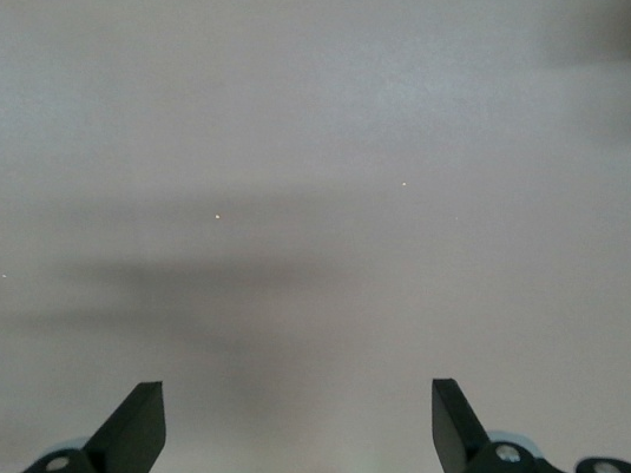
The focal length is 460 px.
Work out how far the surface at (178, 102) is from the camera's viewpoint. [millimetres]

Approx. 574 mm.

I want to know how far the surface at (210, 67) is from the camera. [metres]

Approx. 0.562 m.

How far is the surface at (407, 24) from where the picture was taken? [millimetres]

Approx. 535 mm.

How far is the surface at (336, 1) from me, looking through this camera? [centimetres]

Approx. 53.4 cm.

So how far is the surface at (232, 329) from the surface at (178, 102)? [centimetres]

Approx. 31.2 cm.

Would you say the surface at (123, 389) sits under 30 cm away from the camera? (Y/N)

N.

